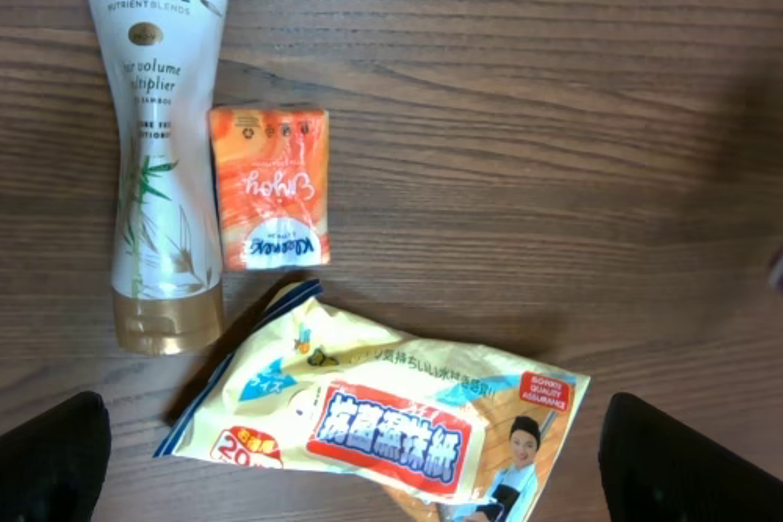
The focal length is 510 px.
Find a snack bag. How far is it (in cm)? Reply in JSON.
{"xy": [436, 417], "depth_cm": 27.9}
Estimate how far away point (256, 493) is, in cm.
32.4
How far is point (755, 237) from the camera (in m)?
0.34
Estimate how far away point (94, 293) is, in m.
0.26
